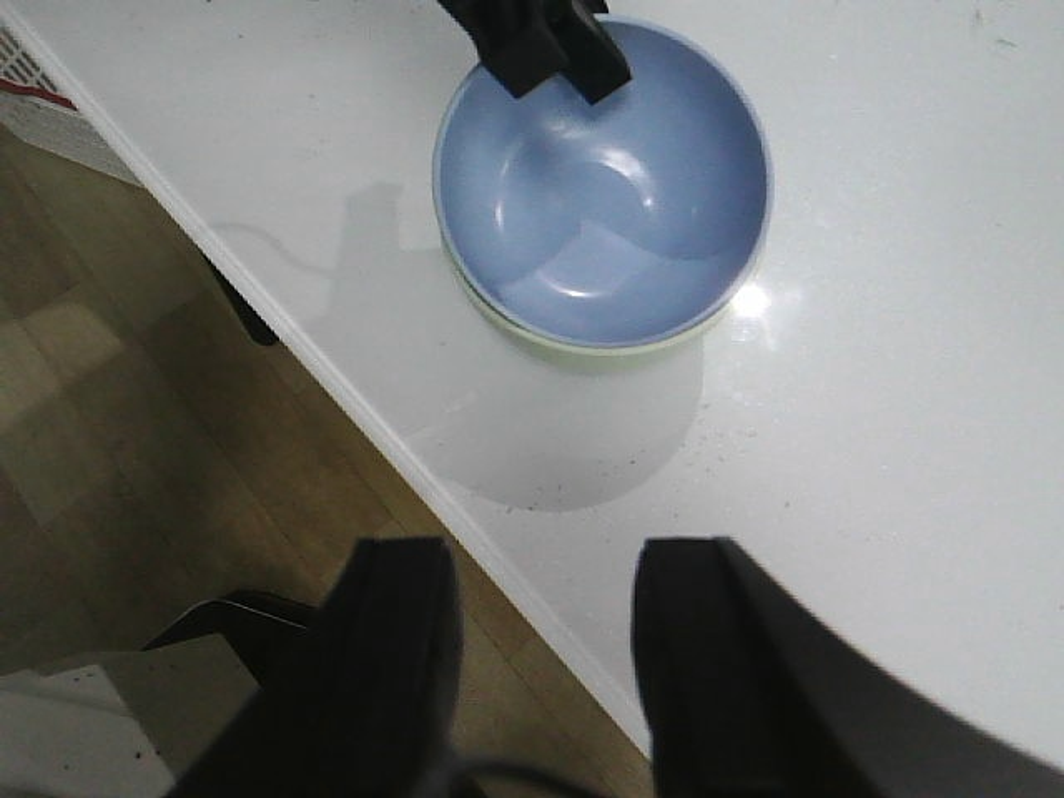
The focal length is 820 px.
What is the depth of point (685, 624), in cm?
9.3
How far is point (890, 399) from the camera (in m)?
0.365
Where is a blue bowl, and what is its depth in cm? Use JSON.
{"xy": [604, 223], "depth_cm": 37.9}
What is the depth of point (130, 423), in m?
1.209
